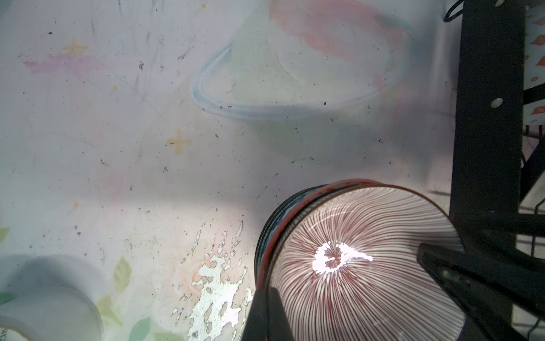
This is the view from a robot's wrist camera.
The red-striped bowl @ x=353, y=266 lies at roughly 143 mm from the camera.
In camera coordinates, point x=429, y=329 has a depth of 122 mm.
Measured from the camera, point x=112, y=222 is 193 mm away.
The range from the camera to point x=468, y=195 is 182 mm.
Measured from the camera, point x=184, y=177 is 202 mm away.
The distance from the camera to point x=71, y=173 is 192 mm.
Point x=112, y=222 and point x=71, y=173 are 61 mm apart.
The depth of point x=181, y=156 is 203 mm.
